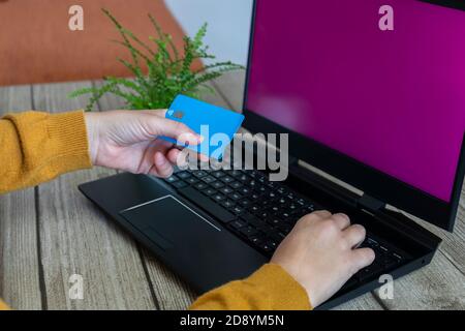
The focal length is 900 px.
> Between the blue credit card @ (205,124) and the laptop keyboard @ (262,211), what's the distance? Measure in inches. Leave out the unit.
4.7
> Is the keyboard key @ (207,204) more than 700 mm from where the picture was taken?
Yes
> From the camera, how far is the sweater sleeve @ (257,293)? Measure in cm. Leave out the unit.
86.0
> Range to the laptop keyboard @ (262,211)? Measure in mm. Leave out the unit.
1028
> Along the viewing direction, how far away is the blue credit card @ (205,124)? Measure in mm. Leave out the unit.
1016
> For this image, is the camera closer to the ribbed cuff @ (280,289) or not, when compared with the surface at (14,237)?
Yes
